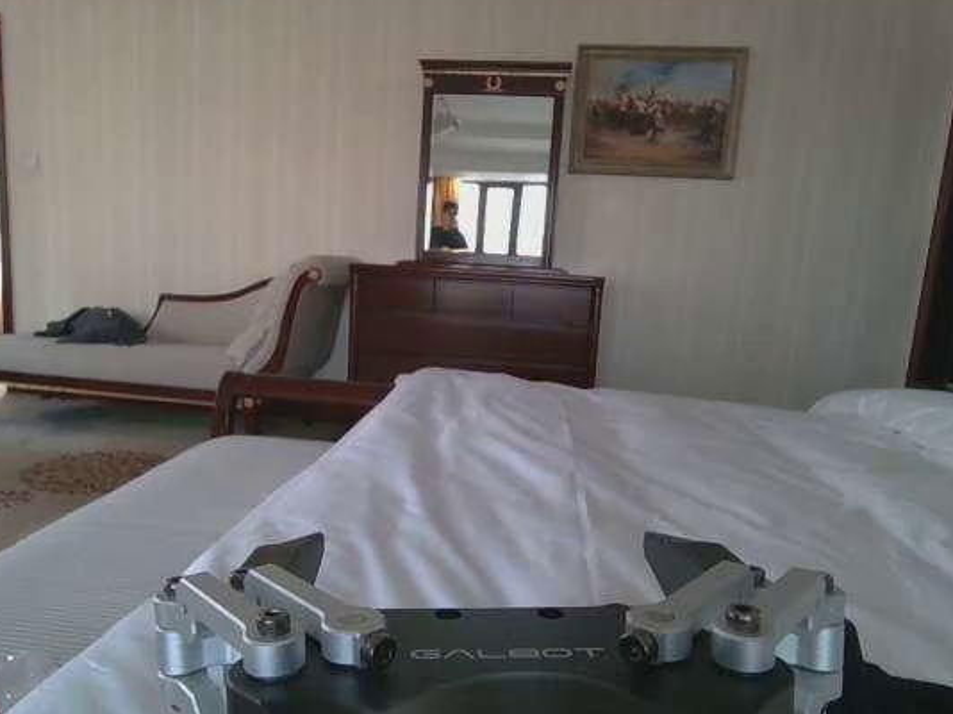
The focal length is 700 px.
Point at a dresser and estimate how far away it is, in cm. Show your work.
Pixel: (475, 320)
Endpoints: (350, 325), (598, 325)
Size in pixels = 598 - 350 = 248 px
True size ≈ 115.0 cm
Depth = focal length · true size / size in pixels = 700 · 115.0 / 248 = 324.6 cm
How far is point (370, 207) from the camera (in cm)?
370.7
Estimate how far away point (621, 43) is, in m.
3.428
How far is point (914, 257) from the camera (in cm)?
340.1
